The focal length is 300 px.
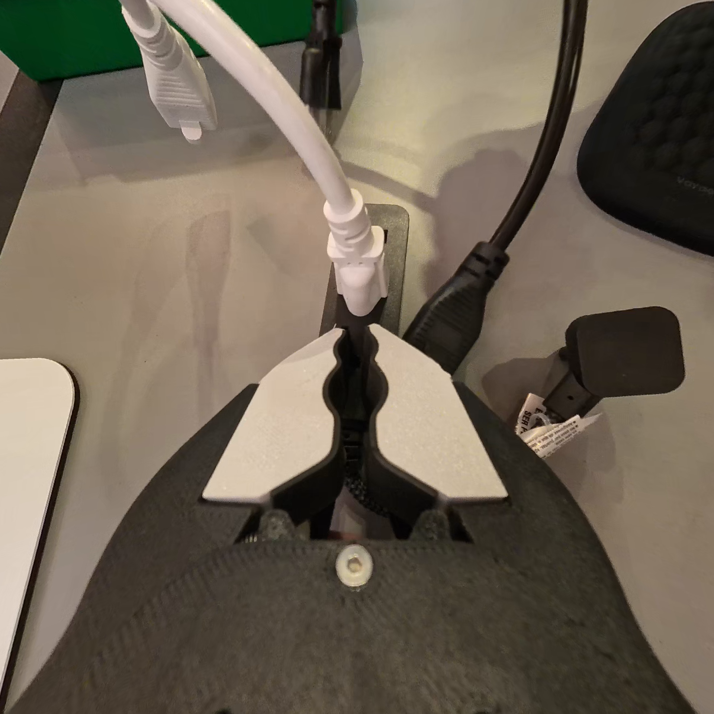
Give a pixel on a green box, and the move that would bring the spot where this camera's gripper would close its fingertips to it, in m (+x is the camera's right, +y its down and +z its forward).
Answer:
[77,35], offset (-0.211, -0.232, 0.084)

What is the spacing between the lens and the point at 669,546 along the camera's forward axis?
0.132m

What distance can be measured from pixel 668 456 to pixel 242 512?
18.9 cm

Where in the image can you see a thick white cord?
(270, 89)

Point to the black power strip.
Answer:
(392, 270)

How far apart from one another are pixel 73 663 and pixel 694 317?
0.257 meters

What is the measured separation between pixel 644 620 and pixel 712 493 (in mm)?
64

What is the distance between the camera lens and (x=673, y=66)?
0.601 feet

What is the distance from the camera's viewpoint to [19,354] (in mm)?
182

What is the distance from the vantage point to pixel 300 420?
0.081 metres

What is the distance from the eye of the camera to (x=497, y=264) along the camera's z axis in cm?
13.4

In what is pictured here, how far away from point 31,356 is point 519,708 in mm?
264

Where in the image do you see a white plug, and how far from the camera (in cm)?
(359, 270), 12.4 cm

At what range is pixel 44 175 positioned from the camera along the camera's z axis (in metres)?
0.224

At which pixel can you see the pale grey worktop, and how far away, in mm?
(162, 239), 200 mm

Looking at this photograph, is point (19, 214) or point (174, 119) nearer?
point (174, 119)

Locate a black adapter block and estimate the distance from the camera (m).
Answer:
(630, 353), 0.115 m

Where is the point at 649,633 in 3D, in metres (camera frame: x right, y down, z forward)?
(0.121, 0.114, 0.123)

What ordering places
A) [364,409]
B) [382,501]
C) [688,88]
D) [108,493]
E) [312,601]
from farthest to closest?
[688,88] → [108,493] → [364,409] → [382,501] → [312,601]

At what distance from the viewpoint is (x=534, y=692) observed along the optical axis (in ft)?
0.123

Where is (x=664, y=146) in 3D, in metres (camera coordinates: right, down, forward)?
(0.173, -0.118, 0.168)

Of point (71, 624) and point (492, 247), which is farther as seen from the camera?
point (492, 247)

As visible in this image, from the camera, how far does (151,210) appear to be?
20.7 centimetres
